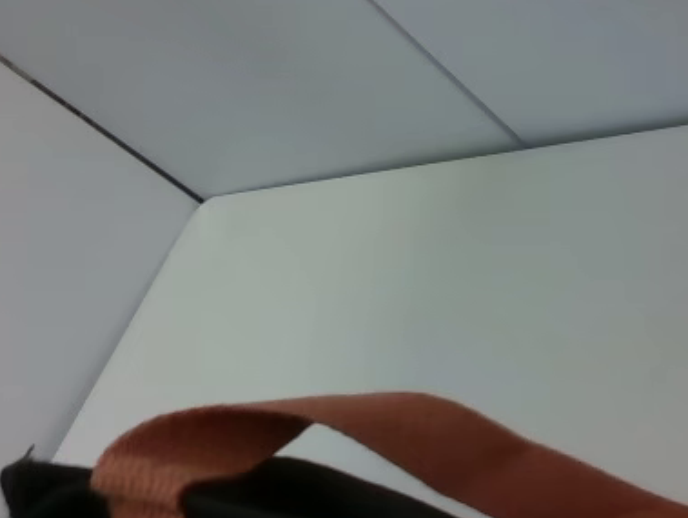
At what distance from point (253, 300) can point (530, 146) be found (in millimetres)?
252

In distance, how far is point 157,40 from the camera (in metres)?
0.771

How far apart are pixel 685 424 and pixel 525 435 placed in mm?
88

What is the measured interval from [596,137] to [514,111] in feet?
0.163

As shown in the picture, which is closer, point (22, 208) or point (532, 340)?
point (532, 340)

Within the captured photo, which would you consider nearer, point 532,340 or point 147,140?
point 532,340

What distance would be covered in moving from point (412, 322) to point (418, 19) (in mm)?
175

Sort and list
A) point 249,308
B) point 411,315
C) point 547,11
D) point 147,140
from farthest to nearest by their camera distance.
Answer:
1. point 147,140
2. point 249,308
3. point 411,315
4. point 547,11

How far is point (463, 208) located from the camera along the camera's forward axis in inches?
26.49

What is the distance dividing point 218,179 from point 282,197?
3.39 inches

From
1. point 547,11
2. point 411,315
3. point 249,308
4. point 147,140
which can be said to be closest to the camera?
point 547,11

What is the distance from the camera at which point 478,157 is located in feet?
2.279

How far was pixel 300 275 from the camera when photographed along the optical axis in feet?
2.546

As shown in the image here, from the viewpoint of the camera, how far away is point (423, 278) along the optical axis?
0.661 metres

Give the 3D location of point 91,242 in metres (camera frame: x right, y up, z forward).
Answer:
(-0.219, 0.014, 0.967)

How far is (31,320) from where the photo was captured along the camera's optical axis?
36.98 inches

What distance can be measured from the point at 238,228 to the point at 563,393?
43.3 cm

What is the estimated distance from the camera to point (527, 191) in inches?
24.94

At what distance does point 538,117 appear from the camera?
0.632 m

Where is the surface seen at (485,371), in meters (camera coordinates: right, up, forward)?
(0.074, -0.059, 0.571)

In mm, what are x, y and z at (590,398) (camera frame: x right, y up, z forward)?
(114, -65, 505)

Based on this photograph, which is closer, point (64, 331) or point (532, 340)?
point (532, 340)

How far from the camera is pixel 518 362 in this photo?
55.6 cm
